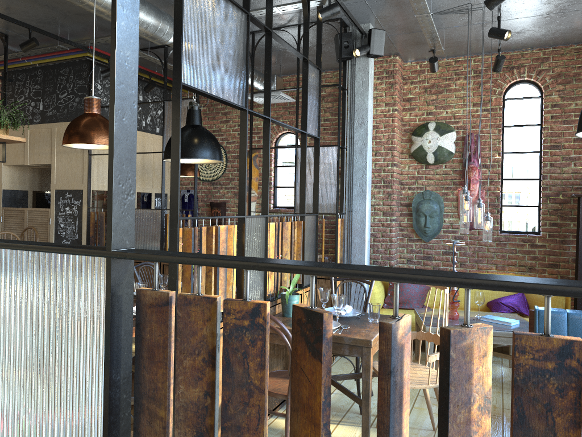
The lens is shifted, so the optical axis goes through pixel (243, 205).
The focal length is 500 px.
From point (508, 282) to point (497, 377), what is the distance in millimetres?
4684

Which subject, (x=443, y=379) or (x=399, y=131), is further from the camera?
(x=399, y=131)

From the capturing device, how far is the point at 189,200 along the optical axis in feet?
24.9

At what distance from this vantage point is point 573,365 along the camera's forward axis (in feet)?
1.58

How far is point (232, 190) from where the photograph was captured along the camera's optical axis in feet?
24.3

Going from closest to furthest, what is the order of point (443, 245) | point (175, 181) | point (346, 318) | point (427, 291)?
point (175, 181)
point (346, 318)
point (427, 291)
point (443, 245)

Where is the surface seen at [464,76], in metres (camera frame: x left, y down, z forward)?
(-2.63, -1.54, 5.97)

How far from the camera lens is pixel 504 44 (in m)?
5.53

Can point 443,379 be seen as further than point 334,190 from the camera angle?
No

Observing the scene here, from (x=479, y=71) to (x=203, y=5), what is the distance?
4.44m

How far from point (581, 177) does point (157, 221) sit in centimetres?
472

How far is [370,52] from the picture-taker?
4812 mm

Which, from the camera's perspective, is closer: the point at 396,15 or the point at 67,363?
the point at 67,363

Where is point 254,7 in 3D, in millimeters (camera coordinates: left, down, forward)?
(-96, -1832, 4630)

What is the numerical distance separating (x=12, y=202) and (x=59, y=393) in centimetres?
713

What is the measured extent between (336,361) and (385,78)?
3365 mm

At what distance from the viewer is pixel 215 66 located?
2.78 metres

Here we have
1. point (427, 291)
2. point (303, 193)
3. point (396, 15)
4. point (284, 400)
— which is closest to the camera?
point (284, 400)

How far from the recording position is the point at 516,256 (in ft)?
18.7

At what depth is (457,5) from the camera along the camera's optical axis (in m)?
4.52

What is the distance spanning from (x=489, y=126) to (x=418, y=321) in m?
2.61

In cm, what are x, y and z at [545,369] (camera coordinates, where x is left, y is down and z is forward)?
(-30, 16, 49)

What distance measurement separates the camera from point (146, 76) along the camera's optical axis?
6.84 metres
